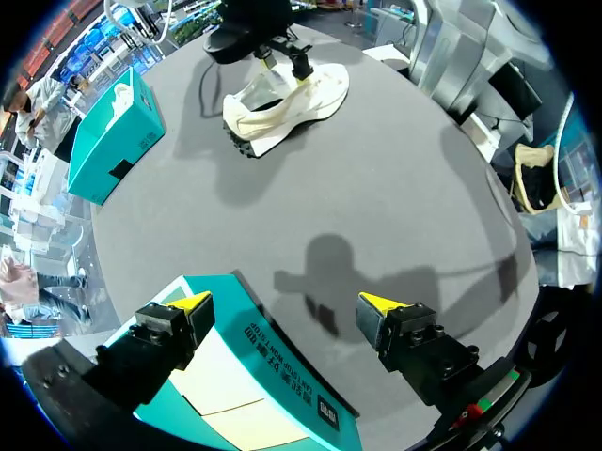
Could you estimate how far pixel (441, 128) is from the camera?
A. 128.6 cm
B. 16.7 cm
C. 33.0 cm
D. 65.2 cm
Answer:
C
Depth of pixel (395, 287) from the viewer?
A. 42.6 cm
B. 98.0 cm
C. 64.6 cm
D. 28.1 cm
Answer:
D
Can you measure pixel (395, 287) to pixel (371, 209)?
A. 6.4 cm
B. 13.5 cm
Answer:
B
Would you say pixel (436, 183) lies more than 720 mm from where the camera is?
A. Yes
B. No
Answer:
B
